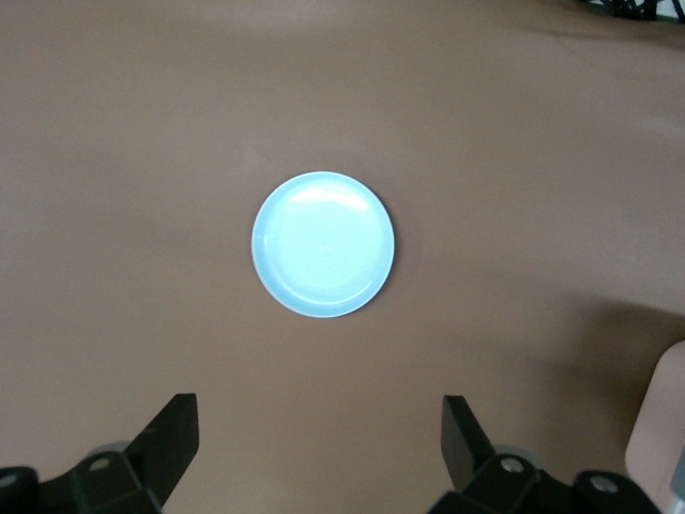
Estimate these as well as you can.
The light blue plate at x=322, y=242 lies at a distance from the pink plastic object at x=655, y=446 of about 42.8 centimeters.
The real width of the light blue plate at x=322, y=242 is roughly 18.6 centimeters.
